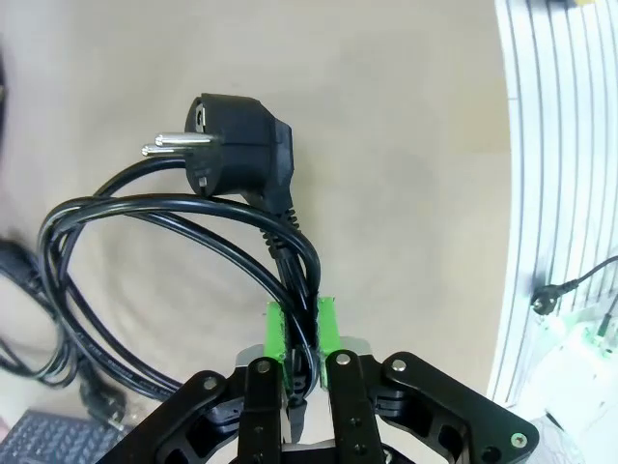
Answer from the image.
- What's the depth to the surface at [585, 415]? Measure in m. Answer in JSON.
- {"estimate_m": 0.316}
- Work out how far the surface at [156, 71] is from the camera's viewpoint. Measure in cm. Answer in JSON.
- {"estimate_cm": 16.6}
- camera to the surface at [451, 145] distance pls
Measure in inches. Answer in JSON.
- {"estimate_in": 7.4}
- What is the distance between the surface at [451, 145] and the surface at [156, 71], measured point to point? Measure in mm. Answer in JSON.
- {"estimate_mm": 172}
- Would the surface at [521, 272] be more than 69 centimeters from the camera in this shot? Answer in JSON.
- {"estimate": false}
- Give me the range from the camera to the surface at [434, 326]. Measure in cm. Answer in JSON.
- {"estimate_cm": 23.3}
